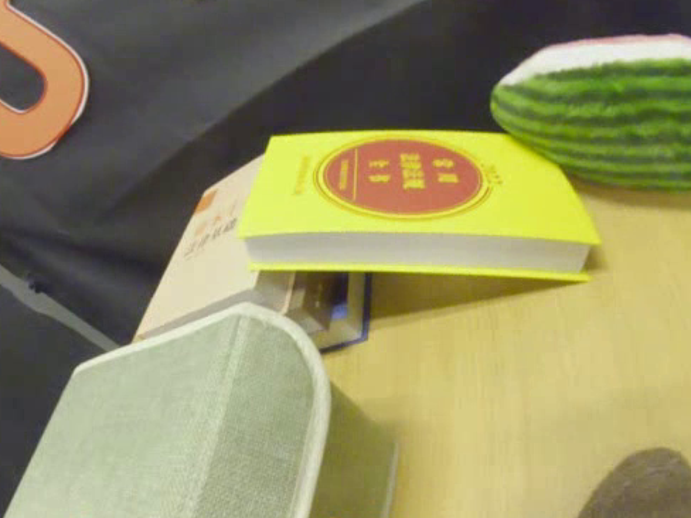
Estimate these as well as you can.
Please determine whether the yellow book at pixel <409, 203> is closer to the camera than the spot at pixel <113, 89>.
yes
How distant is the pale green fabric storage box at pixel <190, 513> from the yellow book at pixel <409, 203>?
11.0 inches
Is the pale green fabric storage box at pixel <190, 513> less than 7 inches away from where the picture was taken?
yes
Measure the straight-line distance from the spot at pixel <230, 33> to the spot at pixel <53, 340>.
31.5 inches
